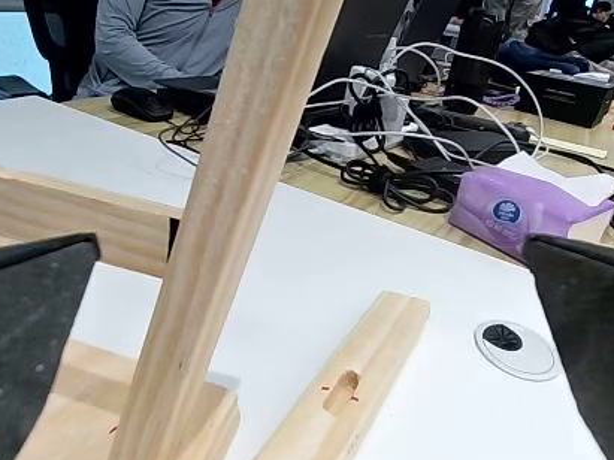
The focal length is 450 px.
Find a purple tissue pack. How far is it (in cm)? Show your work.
Location: (501, 206)
Opposite edges: (520, 257), (541, 181)
Span in pixels = sqrt((541 - 520)**2 + (257 - 181)**2) = 79 px
Physical span ~ 7.8 cm
Depth = focal length * physical span / span in pixels = 450 * 7.8 / 79 = 44.4 cm
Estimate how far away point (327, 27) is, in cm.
12.3
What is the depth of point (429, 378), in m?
0.29
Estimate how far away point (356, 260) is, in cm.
39.9
